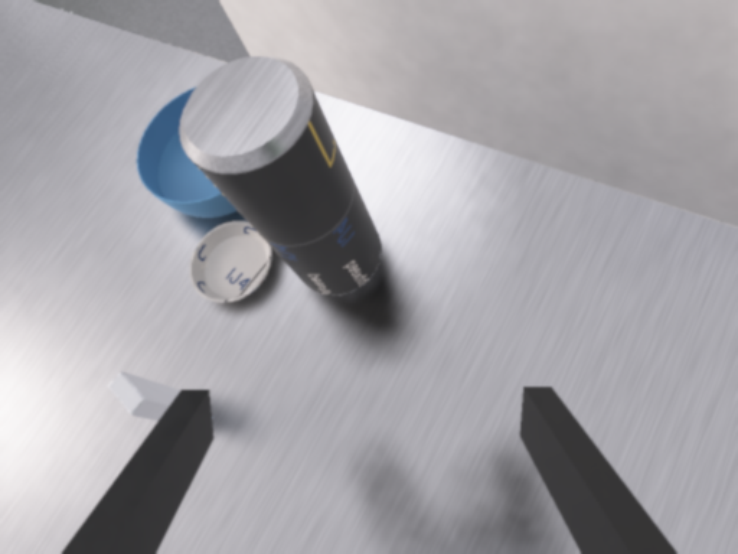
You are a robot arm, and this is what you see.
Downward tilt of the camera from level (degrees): 64°
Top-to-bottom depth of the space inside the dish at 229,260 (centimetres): 0.8 cm
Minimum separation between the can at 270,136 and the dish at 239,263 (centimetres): 1.3 cm
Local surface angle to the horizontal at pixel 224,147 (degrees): 0°
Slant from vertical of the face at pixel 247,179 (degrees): 0°
